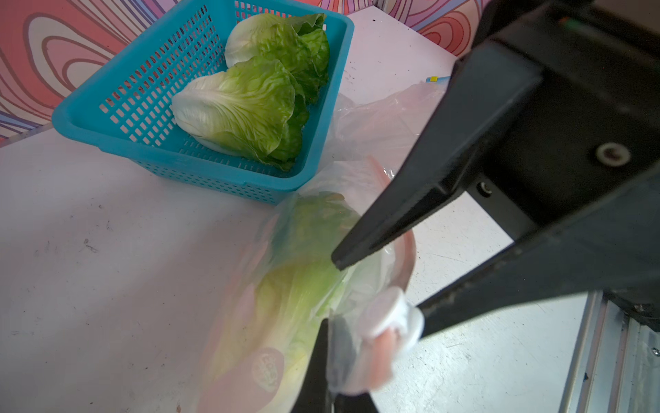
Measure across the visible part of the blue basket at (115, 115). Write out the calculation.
Actual size ≈ 26.2 cm
Edges: (114, 58), (331, 116)
Apparent size = √((331 - 114)² + (116 - 58)²) = 225 px
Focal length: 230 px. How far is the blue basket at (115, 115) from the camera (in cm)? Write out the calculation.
Depth = focal length · actual size / apparent size = 230 · 26.2 / 225 = 26.8 cm
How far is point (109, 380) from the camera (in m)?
0.22
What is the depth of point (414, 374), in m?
0.25
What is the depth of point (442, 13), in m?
0.63
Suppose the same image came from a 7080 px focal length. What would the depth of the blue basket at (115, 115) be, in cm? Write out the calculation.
Depth = focal length · actual size / apparent size = 7080 · 26.2 / 225 = 824.4 cm
